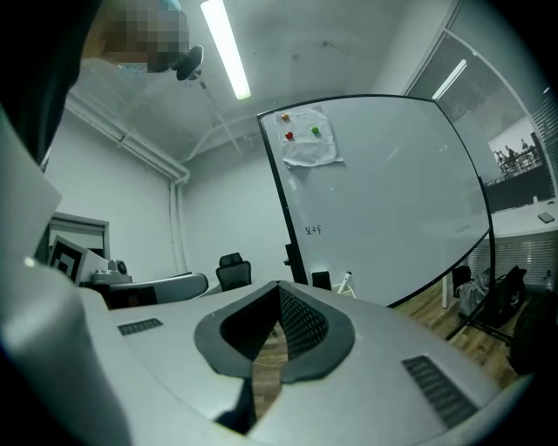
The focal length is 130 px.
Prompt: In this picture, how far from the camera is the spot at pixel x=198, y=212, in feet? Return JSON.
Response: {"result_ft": 7}

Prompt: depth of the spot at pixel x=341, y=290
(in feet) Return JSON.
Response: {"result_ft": 1}

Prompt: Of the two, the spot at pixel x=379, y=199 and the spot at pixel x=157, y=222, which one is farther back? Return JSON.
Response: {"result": "spot at pixel x=157, y=222"}

